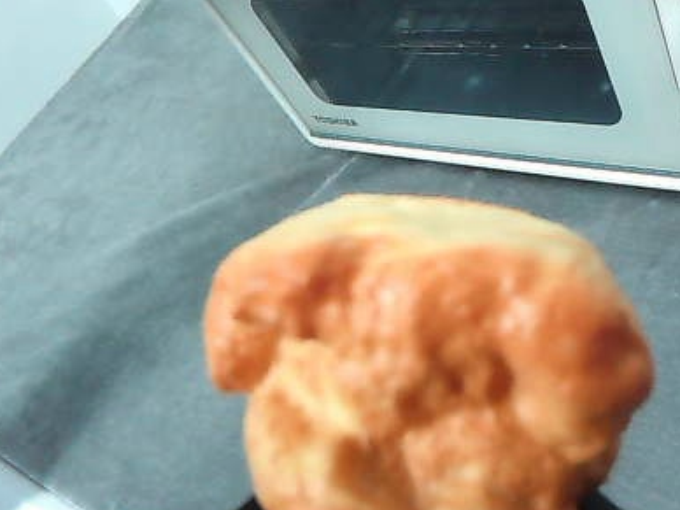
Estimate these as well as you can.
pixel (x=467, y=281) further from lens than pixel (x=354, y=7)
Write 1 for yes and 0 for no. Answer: 0
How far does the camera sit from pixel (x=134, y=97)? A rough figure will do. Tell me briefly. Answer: Somewhere near 850 millimeters.
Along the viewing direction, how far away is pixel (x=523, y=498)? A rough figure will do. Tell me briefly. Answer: It's roughly 79 millimeters from the lens.
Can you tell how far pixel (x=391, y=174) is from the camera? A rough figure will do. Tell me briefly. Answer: About 568 millimeters from the camera.
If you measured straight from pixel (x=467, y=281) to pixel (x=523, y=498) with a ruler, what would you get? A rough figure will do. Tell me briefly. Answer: roughly 23 millimeters
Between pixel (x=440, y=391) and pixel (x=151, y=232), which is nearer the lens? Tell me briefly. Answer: Pixel (x=440, y=391) is the nearer one.
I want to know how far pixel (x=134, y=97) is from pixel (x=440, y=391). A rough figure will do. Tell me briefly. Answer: 820 millimeters or so.
